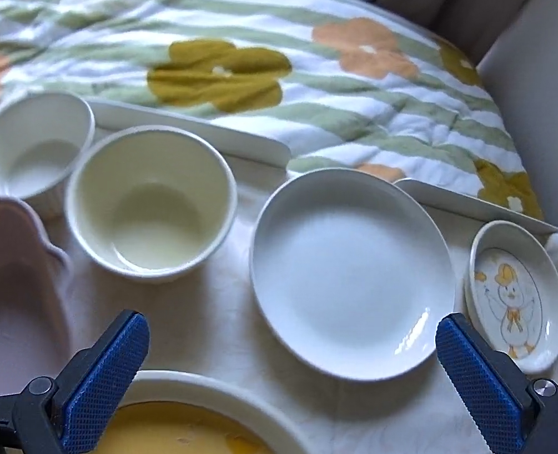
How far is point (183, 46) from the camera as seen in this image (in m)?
0.604

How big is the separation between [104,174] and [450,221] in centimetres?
32.6

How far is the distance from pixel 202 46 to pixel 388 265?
591 millimetres

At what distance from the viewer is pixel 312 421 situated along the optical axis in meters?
0.210

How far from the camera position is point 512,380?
6.3 centimetres

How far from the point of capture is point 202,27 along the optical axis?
65.2cm

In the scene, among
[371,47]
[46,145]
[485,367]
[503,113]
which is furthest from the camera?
[503,113]

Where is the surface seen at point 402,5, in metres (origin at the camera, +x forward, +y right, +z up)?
(0.979, 0.438, 0.796)

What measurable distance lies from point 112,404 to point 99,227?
0.167m

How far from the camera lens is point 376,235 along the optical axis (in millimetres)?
272

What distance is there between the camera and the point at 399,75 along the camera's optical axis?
29.88 inches

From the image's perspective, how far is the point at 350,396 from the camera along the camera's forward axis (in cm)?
22.6

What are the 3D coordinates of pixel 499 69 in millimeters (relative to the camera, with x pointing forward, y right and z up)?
(982, 822, 590)

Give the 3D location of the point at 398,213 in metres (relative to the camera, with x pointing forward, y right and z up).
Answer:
(0.288, 0.105, 0.012)

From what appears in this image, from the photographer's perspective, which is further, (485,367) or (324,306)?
(324,306)

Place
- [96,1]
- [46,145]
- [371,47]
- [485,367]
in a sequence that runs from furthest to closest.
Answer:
[371,47] → [96,1] → [46,145] → [485,367]

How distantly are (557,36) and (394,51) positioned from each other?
1.985 ft

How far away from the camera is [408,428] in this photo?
0.718 feet

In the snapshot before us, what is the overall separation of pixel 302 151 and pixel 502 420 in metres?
0.502

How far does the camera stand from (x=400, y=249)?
27.3 centimetres

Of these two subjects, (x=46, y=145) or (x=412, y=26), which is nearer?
(x=46, y=145)

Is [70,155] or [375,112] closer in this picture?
[70,155]

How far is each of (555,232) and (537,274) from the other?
8.3 cm
